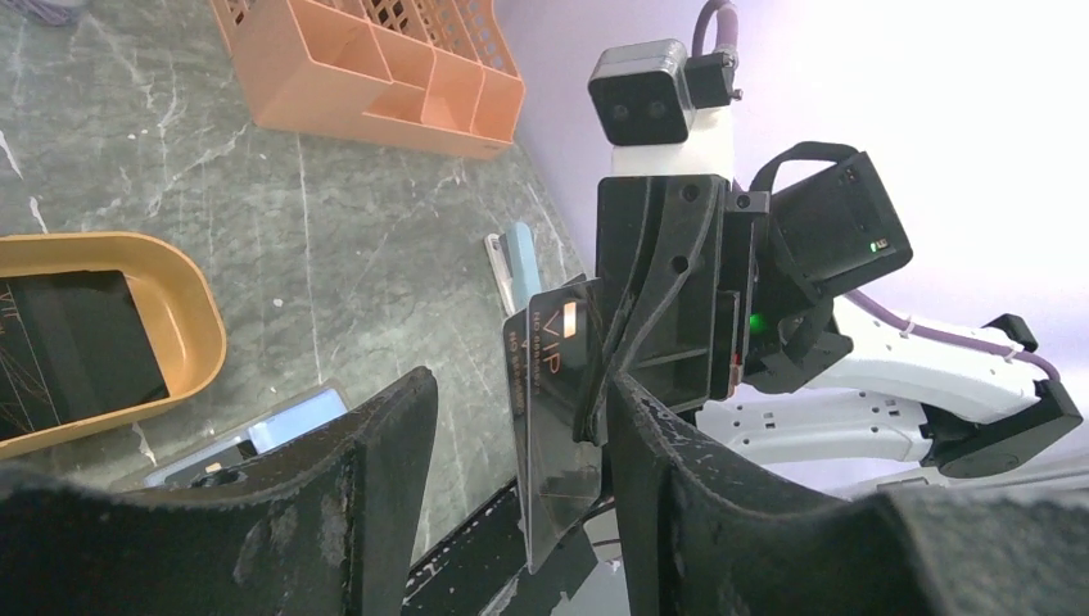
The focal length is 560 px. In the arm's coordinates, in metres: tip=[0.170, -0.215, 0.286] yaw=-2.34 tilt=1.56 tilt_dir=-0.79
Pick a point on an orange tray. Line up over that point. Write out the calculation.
Orange tray: pixel (379, 71)
Going straight down, the gripper lands at: (129, 548)
Error right in the image ~ 0.005 m
Error up in the image ~ 0.383 m
Image right, in the arm's axes = (cos(yaw), sin(yaw)) = (cos(-2.34), sin(-2.34)) = (-0.696, -0.718)
Image up, in the arm's axes = (-sin(yaw), cos(yaw)) = (0.718, -0.696)
Move = error right * image right + error up * image up = 0.005 * (-0.696, -0.718) + 0.383 * (0.718, -0.696) = (0.272, -0.270) m
Target = tip + move = (0.170, -0.215) + (0.272, -0.270) = (0.442, -0.485) m
Distance to move = sqrt(0.272**2 + (-0.270)**2) = 0.383 m
Lined up before moving (within 0.02 m)? 0.383 >= 0.02, so no
